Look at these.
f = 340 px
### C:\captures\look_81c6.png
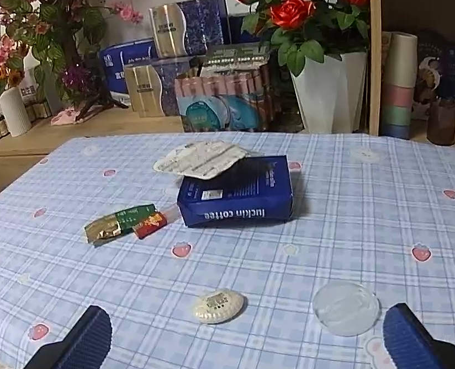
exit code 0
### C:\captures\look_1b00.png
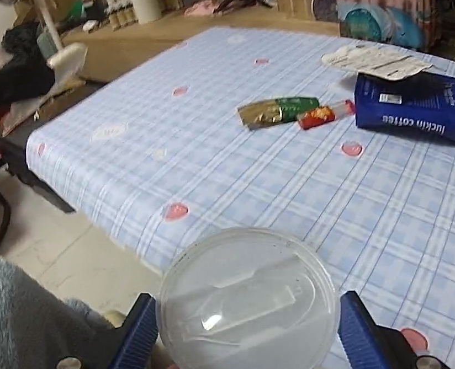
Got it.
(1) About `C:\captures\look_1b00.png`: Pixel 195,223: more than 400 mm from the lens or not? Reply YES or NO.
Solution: NO
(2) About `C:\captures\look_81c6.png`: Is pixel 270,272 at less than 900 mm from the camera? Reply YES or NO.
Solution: YES
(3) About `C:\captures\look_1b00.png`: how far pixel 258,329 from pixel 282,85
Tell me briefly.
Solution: Pixel 258,329 and pixel 282,85 are 461 mm apart.
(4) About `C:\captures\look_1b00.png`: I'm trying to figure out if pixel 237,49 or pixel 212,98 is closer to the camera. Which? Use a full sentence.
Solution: Between pixel 212,98 and pixel 237,49, the nearer to the camera turns out to be pixel 212,98.
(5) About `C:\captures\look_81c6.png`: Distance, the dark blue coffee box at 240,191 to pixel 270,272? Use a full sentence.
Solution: The actual distance between the dark blue coffee box at 240,191 and pixel 270,272 is close to 122 mm.
